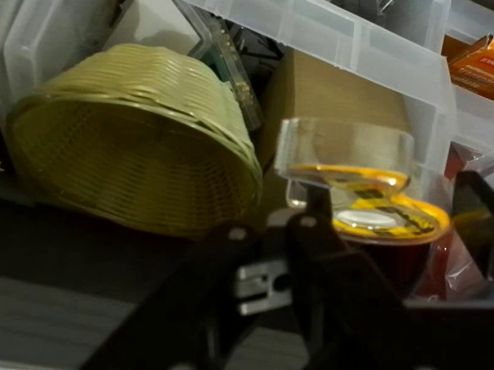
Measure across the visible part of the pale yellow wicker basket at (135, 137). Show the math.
Physical span ≈ 13.1 cm
Edge pixels: (31, 96), (260, 178)
Span in pixels = sqrt((260 - 31)^2 + (178 - 96)^2) = 243 px
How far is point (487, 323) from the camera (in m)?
0.090
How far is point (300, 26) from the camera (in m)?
0.304
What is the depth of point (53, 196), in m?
0.364
